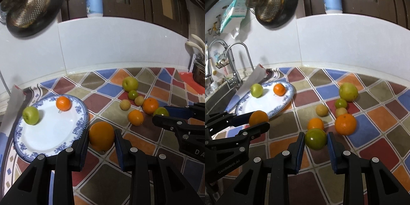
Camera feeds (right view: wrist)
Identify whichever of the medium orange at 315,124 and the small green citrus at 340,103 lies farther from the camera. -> I think the small green citrus.
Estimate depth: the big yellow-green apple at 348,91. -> 218 mm from the camera.
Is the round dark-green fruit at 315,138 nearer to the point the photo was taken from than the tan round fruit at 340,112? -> yes
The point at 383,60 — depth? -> Looks like 222 mm.
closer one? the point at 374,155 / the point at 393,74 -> Looks like the point at 374,155.
